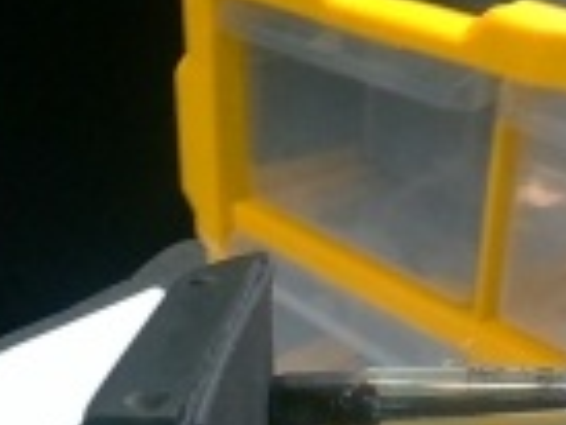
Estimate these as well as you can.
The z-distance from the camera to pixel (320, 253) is 33 centimetres.
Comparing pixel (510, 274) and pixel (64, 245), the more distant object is pixel (64, 245).
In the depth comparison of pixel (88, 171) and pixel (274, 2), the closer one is pixel (274, 2).
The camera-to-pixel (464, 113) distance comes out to 26 centimetres.
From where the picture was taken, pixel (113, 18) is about 128 centimetres away.
